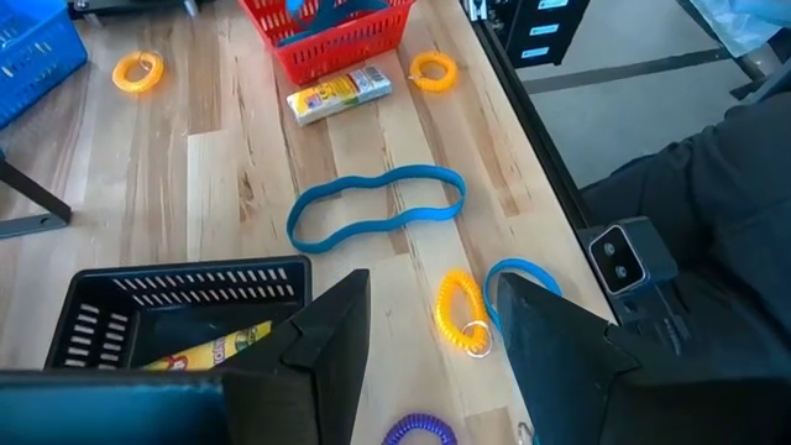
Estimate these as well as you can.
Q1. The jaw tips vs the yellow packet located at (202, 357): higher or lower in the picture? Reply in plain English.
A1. The jaw tips are higher in the picture.

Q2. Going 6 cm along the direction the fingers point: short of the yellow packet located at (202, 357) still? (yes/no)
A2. Yes.

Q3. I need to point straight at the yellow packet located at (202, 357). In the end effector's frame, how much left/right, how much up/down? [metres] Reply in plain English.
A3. The in-plane displacement from the gripper axis to the yellow packet located at (202, 357) amounts to 0.138 m to the left and 0.114 m down.

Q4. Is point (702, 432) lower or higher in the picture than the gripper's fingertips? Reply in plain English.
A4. In the picture, point (702, 432) appears lower than the gripper's fingertips.

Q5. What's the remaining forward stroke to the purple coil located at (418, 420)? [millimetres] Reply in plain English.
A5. Along where the gripper points, the separation between its tips and the purple coil located at (418, 420) is 109 mm.

